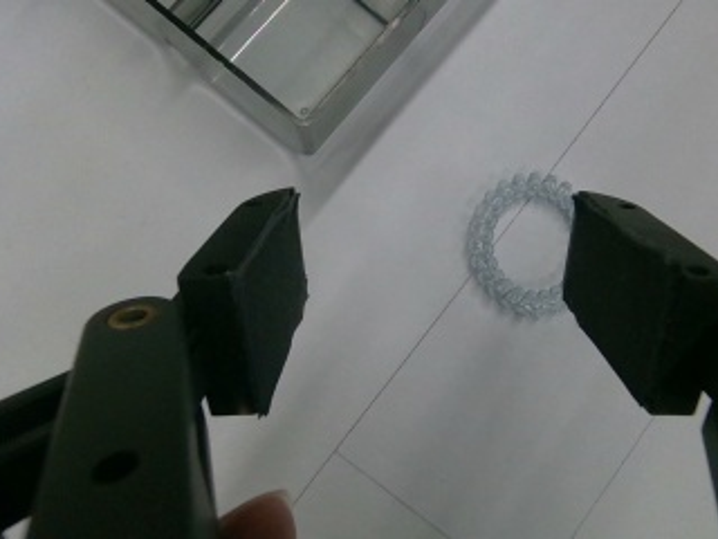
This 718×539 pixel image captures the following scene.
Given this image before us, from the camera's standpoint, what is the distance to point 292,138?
0.528ft

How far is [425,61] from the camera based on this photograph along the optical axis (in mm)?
184

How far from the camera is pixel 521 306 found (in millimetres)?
179

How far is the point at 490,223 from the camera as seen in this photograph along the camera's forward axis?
0.593 ft

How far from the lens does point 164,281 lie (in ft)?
0.573

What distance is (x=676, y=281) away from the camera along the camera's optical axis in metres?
0.071

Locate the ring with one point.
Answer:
[517,245]

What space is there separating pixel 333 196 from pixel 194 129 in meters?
0.055

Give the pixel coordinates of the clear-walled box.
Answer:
(297, 68)

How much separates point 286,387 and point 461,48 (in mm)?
143

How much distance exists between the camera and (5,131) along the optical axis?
178mm

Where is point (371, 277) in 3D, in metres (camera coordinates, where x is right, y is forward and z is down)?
(0.005, 0.178, 0.003)

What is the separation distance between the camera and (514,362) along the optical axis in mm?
178

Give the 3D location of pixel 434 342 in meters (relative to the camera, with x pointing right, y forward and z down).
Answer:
(0.028, 0.177, 0.027)

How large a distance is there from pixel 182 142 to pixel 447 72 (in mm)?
101
